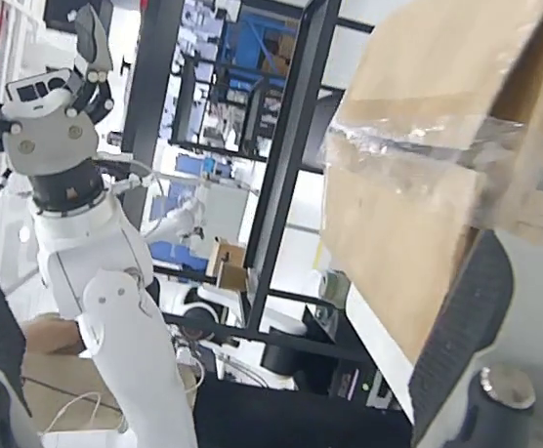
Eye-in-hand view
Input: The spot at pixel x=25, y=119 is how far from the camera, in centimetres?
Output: 34.6
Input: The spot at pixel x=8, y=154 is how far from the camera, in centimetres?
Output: 35.2
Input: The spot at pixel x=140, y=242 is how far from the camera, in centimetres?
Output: 46.2
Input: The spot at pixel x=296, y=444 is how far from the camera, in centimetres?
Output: 110.6
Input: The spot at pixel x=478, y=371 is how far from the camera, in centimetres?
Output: 7.7
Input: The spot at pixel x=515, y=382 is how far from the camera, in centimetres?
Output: 7.3
